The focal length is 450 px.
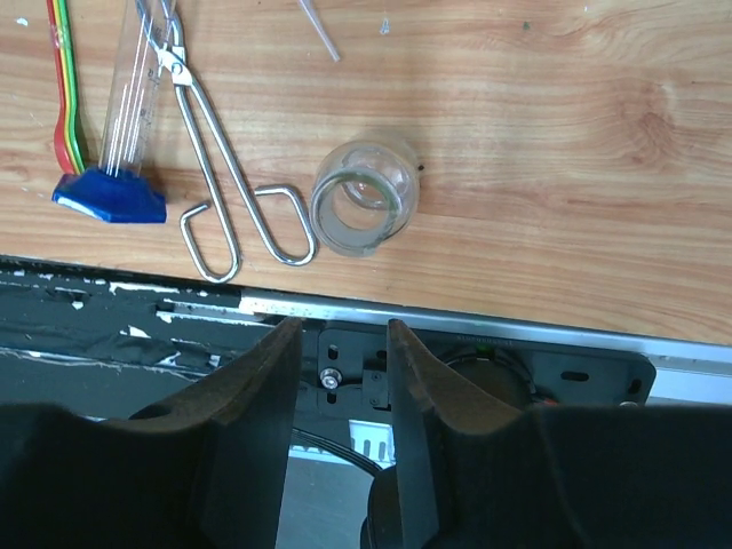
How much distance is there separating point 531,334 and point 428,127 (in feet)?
0.449

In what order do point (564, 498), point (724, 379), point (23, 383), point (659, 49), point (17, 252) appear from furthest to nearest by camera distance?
1. point (23, 383)
2. point (17, 252)
3. point (724, 379)
4. point (659, 49)
5. point (564, 498)

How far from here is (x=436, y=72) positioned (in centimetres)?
21.4

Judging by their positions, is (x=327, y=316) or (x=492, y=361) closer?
(x=492, y=361)

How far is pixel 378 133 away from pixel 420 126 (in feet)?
0.071

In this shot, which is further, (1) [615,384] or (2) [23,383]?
(2) [23,383]

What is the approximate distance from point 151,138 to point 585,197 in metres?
0.235

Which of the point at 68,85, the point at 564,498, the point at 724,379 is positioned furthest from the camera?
the point at 724,379

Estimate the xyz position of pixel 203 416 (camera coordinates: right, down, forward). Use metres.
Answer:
(-0.025, 0.023, 0.071)

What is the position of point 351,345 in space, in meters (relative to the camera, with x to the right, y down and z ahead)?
(-0.007, 0.046, 0.277)

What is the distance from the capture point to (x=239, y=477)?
7.3cm

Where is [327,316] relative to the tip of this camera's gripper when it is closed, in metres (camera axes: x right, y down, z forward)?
(-0.016, 0.008, 0.131)

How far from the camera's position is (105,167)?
0.222m

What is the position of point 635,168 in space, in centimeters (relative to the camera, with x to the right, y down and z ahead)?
(13.6, -5.1, 22.0)

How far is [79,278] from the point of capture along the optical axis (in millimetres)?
290

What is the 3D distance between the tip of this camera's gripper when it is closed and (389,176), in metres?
0.059

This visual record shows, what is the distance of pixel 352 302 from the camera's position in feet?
0.901

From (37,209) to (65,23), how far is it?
11.2cm

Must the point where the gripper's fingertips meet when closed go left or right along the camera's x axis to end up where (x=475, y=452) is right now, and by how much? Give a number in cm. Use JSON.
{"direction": "right", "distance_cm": 1.8}

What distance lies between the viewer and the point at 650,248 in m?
0.235

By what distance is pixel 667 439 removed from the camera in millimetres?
32

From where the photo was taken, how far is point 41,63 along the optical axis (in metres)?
0.235

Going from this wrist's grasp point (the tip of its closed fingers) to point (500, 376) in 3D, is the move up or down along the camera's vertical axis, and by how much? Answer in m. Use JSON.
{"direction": "down", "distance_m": 0.038}

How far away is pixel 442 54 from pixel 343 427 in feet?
0.780

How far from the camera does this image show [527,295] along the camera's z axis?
25.5 cm

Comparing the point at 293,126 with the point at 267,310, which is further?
the point at 267,310

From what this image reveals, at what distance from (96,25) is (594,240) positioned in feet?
0.925
